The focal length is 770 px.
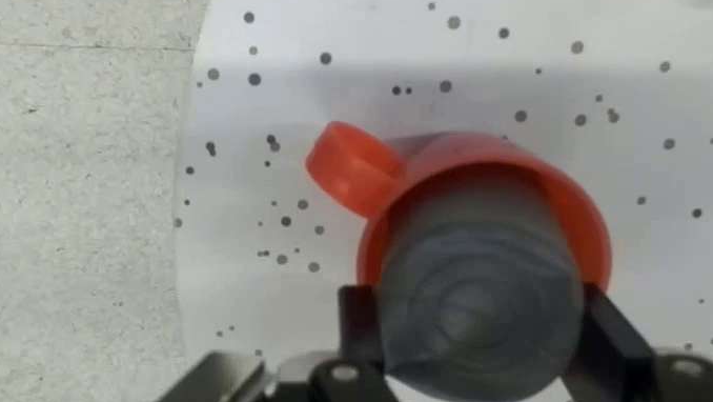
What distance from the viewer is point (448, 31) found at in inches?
7.84

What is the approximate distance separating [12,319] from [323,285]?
757 millimetres

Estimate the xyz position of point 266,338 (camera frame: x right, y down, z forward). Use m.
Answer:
(-0.027, 0.042, 0.230)

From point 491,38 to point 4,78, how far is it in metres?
0.695

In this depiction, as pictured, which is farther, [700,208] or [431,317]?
[700,208]

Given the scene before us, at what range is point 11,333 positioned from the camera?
2.869ft

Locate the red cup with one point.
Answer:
[587, 230]

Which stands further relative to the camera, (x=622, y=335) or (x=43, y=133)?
(x=43, y=133)

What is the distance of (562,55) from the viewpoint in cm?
20.1

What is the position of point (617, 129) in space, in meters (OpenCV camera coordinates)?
(0.070, -0.019, 0.208)

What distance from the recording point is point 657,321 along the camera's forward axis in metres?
0.230

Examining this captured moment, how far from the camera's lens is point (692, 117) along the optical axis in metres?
0.207

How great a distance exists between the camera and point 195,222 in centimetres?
21.6

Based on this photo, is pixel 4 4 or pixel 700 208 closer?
pixel 700 208

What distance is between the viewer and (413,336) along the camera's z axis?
144 mm

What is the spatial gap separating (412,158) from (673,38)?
2.86 inches

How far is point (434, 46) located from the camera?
200mm
